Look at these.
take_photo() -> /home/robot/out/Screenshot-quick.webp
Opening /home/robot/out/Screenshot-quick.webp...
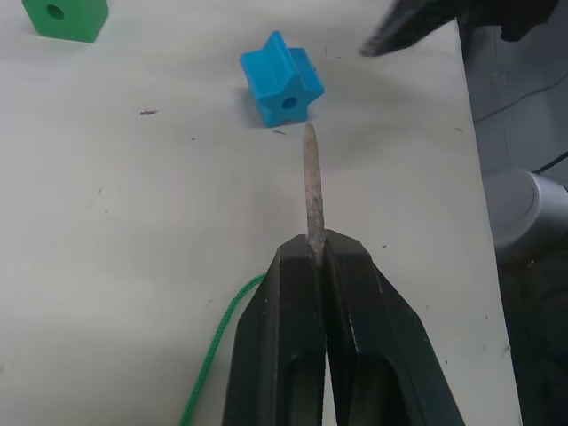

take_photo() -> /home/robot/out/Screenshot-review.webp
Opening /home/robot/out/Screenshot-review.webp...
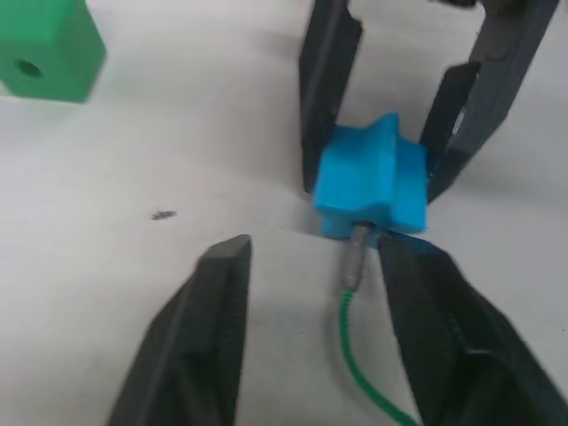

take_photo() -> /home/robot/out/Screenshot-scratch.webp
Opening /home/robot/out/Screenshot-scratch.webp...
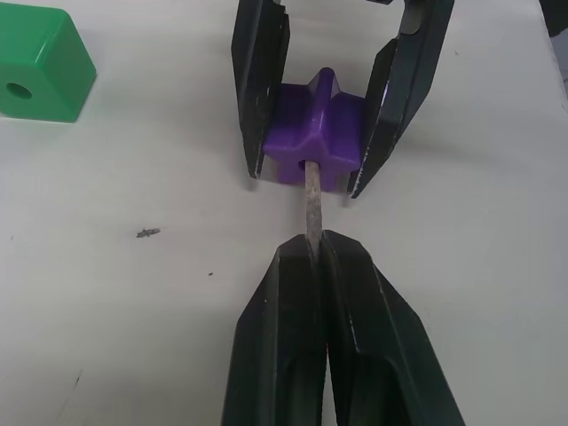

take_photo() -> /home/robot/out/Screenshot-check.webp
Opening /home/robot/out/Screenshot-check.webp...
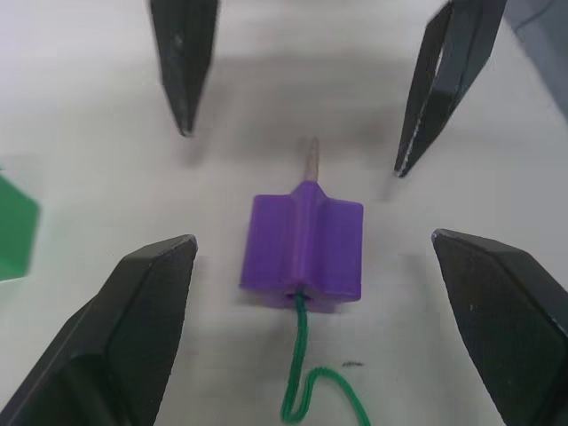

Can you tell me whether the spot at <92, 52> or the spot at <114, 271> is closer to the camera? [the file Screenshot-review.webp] The spot at <114, 271>.
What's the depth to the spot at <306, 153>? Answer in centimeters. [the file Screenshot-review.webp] Approximately 10.8 cm.
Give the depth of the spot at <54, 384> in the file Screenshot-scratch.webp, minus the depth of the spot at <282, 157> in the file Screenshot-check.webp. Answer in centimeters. -4.0 cm.
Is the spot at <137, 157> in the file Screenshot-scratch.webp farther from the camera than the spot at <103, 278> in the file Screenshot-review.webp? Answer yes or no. Yes.
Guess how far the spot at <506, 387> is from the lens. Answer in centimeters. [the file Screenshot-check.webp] Approximately 6.8 cm.
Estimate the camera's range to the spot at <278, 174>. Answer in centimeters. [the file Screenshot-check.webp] Approximately 12.7 cm.
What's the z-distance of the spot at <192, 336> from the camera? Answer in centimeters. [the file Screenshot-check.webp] Approximately 10.0 cm.
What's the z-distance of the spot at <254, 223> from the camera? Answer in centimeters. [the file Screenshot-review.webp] Approximately 11.5 cm.
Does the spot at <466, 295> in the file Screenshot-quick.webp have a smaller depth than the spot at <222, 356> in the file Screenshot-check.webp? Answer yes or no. No.
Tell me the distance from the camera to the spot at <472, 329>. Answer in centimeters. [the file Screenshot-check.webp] Approximately 7.9 cm.
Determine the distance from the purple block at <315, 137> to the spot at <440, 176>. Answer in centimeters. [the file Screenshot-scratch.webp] Approximately 5.7 cm.
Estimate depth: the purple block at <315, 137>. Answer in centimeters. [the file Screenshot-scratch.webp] Approximately 10.3 cm.
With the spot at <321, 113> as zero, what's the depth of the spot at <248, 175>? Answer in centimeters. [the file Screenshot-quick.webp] Approximately -2.4 cm.
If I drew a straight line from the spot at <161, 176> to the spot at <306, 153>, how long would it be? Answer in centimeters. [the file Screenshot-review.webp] Approximately 5.1 cm.
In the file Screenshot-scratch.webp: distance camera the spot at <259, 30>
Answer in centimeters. Approximately 10.0 cm.
